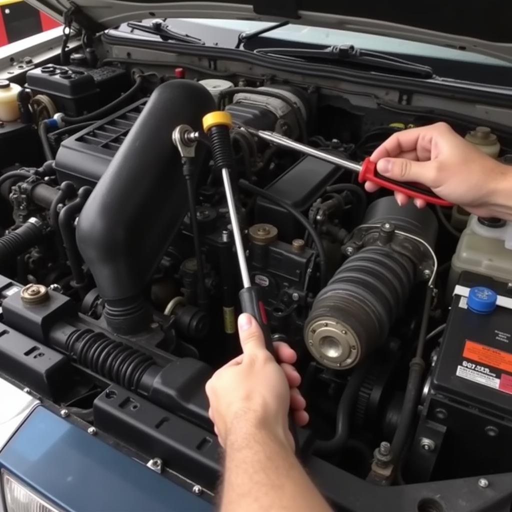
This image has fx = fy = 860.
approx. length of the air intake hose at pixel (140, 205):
0.4 metres
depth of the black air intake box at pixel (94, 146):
1.6 metres
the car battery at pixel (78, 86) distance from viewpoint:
1.8 metres
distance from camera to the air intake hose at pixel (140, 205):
1.3 metres
